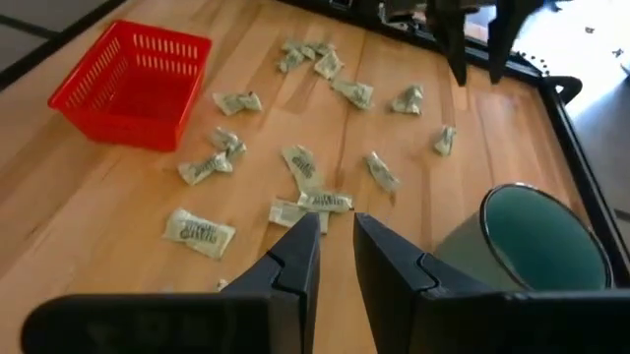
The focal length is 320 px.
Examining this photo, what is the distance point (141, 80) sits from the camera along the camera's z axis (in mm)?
395

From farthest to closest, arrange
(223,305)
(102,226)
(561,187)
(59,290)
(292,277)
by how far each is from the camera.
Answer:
(561,187) > (102,226) > (59,290) > (292,277) > (223,305)

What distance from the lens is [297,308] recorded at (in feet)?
0.160

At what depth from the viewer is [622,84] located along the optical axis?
8.690 ft

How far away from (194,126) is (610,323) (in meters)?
0.384

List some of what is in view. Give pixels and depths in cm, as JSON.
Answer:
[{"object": "red bin", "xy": [133, 84], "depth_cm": 38.8}, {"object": "packet", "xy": [315, 201], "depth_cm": 33.8}]

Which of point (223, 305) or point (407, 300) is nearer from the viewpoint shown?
point (223, 305)

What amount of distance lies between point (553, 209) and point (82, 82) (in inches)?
18.33

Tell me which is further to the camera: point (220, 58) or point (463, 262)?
point (220, 58)

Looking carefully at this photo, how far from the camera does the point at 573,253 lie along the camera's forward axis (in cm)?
27.7

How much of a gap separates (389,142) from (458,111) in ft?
0.522

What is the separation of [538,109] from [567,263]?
386mm

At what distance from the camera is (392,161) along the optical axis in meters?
0.407

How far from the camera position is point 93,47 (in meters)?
0.330

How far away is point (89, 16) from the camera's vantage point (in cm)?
44.6

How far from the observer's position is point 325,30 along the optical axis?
22.13 inches

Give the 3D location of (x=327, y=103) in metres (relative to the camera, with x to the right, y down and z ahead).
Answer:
(0.021, -0.100, 0.446)

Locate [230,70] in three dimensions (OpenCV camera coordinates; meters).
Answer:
(-0.113, -0.146, 0.444)
